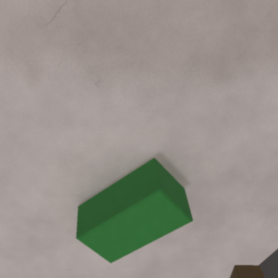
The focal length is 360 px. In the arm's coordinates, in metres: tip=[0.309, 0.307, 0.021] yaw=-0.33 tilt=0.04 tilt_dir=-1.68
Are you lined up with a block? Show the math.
Block: at (133, 212)
Going straight down, the gripper lands at: (103, 106)
Gap right in the image: about 0.018 m
Gap up in the image: about -0.053 m
Image right, in the arm's axes = (cos(yaw), sin(yaw)) = (cos(-0.33), sin(-0.33)) = (0.946, -0.324)
Image up, in the arm's axes = (-sin(yaw), cos(yaw)) = (0.324, 0.946)
Move = gap right * image right + gap up * image up = 0.018 * (0.946, -0.324) + (-0.053) * (0.324, 0.946) = (0.000, -0.056) m
Goal = tip + move = (0.309, 0.307) + (0.000, -0.056) = (0.309, 0.251) m
Length of the move = sqrt(0.000^2 + (-0.056)^2) = 0.056 m
Lined up (within 0.02 m)? 0.056 >= 0.02, so no
